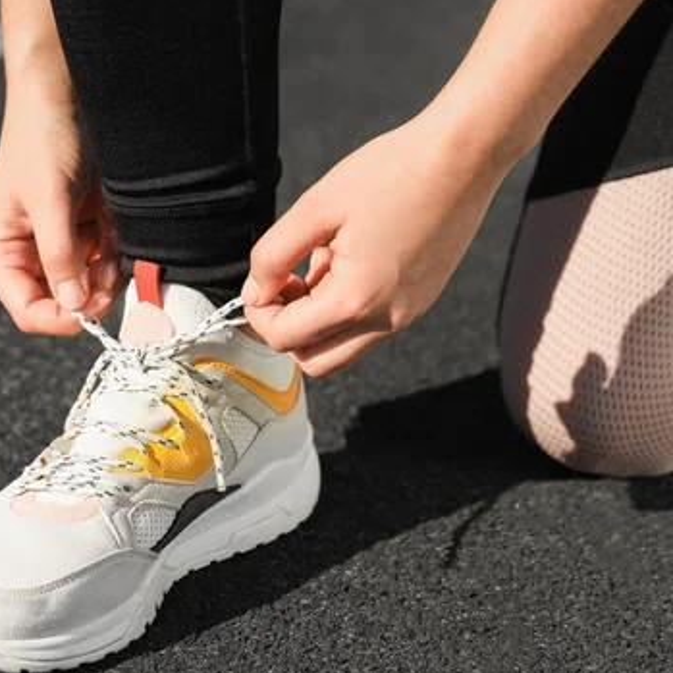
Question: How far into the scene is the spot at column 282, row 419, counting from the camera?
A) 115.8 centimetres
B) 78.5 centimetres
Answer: A

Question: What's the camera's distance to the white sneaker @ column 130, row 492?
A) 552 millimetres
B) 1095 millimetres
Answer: B

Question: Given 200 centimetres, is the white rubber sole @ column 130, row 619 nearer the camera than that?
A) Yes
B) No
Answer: A

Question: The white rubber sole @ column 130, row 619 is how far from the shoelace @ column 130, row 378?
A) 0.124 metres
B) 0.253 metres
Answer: A

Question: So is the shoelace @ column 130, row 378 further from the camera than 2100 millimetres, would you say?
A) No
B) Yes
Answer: A

